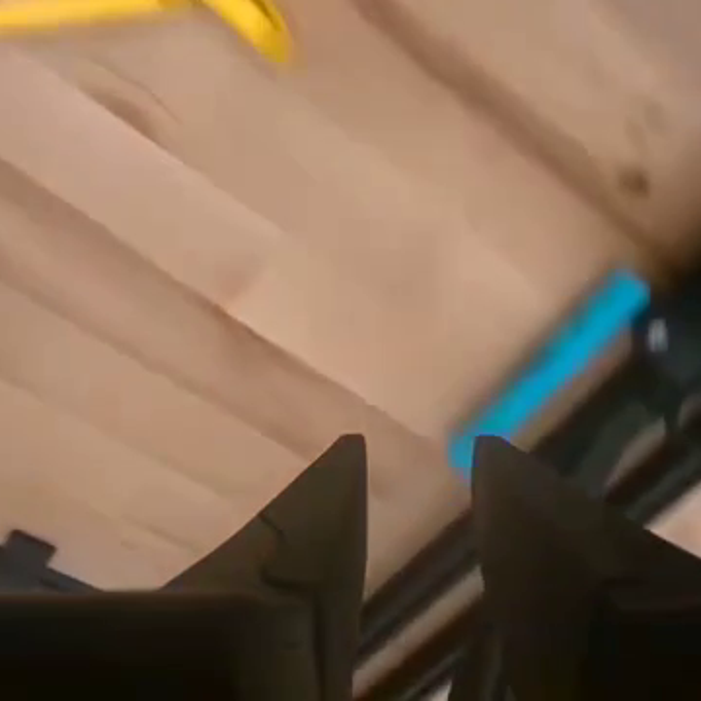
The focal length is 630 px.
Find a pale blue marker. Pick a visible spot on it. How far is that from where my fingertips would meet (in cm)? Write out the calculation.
Where the fingertips would meet: pixel (425, 461), depth ≈ 10.9 cm
Pale blue marker: pixel (596, 324), depth ≈ 27.8 cm
Forward = object depth - fingertip depth = 27.8 - 10.9 = 16.9 cm
Right of the fingertips ≈ 9.3 cm
Down from the fingertips ≈ -3.2 cm
Distance = √(forward² + right² + down²) = √(16.9² + 9.3² + (-3.2)²) = 19.6 cm
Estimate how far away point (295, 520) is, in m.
0.072
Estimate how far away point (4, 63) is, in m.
0.230
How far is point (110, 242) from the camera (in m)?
0.265
